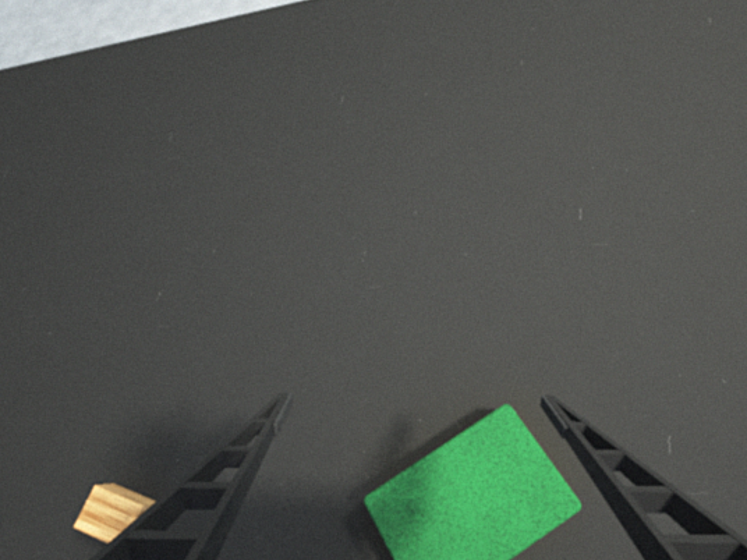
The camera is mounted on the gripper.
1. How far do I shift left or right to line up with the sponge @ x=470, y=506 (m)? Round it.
0.03 m right.
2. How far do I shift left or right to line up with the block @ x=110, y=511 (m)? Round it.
0.20 m left.
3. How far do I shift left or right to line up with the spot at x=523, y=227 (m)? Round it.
0.10 m right.
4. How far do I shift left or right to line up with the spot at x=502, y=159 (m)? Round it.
0.09 m right.
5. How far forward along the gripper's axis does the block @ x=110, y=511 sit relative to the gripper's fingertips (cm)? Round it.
Around 7 cm.
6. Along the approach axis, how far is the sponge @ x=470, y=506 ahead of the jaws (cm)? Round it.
Around 4 cm.
